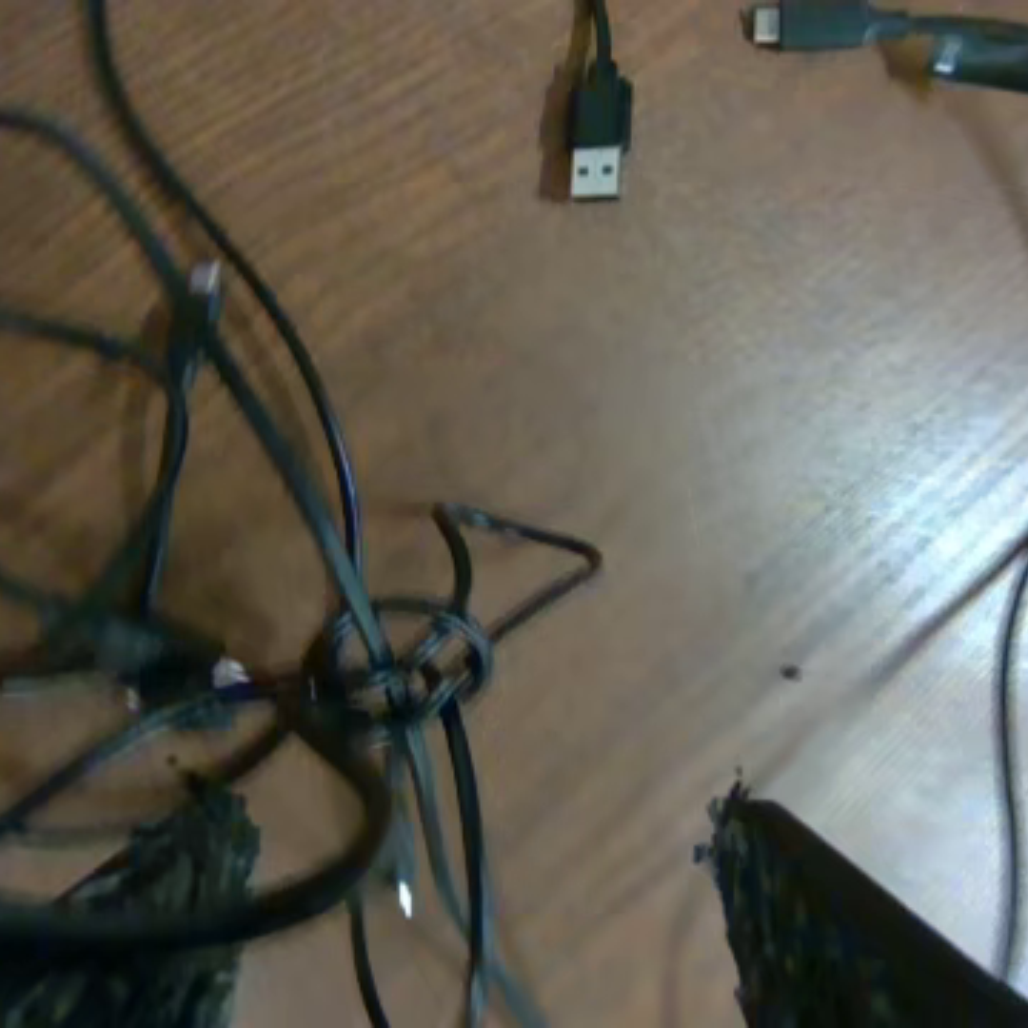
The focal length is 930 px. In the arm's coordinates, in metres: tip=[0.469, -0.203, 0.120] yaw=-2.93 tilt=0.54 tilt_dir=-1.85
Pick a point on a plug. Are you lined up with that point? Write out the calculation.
Plug: pixel (603, 89)
Spot straight below the gripper: (353, 662)
Gap right in the picture: about 0.058 m
Gap up in the picture: about 0.140 m
Picture right, in the arm's axes = (cos(yaw), sin(yaw)) = (cos(-2.93), sin(-2.93)) = (-0.978, -0.210)
Picture up, in the arm's axes = (-sin(yaw), cos(yaw)) = (0.210, -0.978)
Move = gap right * picture right + gap up * picture up = 0.058 * (-0.978, -0.210) + 0.140 * (0.210, -0.978) = (-0.027, -0.149) m
Goal = tip + move = (0.469, -0.203) + (-0.027, -0.149) = (0.442, -0.352) m
Length of the move = sqrt((-0.027)^2 + (-0.149)^2) = 0.151 m
Lined up (within 0.02 m)? 0.151 >= 0.02, so no
